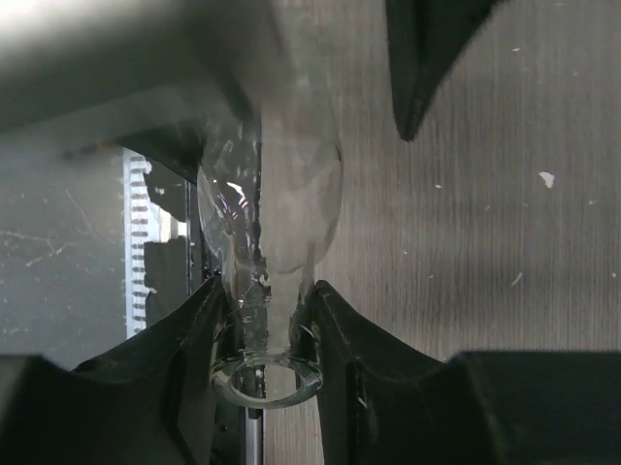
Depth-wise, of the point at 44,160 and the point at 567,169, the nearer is the point at 567,169.
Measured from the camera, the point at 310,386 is 132 millimeters away.
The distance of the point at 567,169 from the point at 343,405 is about 252 millimeters.
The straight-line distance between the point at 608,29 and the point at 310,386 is 272 millimeters.
